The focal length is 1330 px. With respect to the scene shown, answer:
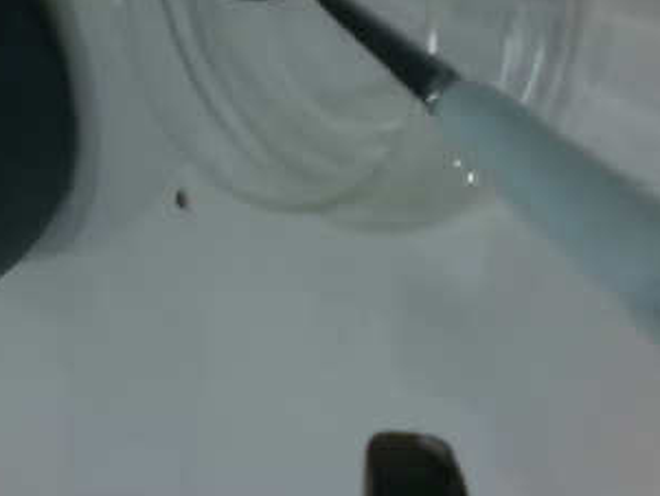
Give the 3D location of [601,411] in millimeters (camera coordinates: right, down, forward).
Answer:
(43, 26, 219)

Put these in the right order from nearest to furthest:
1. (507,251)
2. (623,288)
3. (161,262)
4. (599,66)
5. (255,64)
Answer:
(623,288) → (599,66) → (507,251) → (255,64) → (161,262)

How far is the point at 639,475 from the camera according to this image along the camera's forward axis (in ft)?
0.72

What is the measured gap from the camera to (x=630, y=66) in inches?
7.73

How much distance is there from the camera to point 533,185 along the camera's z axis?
161mm

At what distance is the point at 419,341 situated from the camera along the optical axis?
0.795ft

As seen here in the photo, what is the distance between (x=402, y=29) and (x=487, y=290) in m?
0.05

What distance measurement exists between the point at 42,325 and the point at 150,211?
0.207 feet

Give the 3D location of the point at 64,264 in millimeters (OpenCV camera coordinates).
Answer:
(-64, 4, 317)

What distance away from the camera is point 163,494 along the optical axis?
0.32 m

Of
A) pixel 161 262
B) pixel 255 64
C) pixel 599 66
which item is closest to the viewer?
pixel 599 66

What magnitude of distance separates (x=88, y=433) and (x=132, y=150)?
0.09 m

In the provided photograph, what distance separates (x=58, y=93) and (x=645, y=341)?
0.454 feet

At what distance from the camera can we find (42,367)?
0.34m

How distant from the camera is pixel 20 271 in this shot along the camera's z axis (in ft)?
1.09

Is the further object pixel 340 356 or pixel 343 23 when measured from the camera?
pixel 340 356

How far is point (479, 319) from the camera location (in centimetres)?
23.1

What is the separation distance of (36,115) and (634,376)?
13.6 centimetres

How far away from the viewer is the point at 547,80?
207mm

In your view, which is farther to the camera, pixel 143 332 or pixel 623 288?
pixel 143 332

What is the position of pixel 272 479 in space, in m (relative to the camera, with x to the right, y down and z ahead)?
(-0.012, 0.049, 0.285)

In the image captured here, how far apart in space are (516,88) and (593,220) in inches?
2.42

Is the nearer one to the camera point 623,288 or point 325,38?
point 623,288
